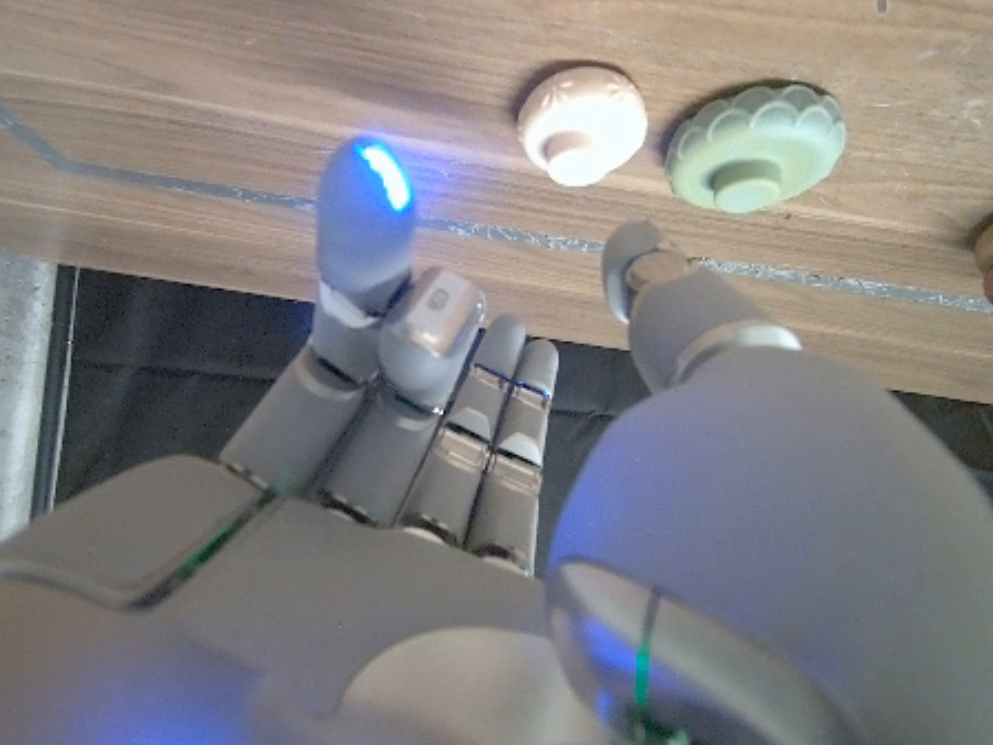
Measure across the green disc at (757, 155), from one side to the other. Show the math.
Actual size ≈ 4.8 cm
Edge pixels: (733, 93), (776, 205)
Apparent size = √((776 - 733)² + (205 - 93)²) = 120 px
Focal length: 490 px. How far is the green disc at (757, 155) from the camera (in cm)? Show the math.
Depth = focal length · actual size / apparent size = 490 · 4.8 / 120 = 19.6 cm
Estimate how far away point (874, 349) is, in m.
0.463
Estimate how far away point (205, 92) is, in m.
0.223
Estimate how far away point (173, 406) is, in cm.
59.7
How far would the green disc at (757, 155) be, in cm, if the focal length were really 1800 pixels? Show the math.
Depth = focal length · actual size / apparent size = 1800 · 4.8 / 120 = 72.0 cm
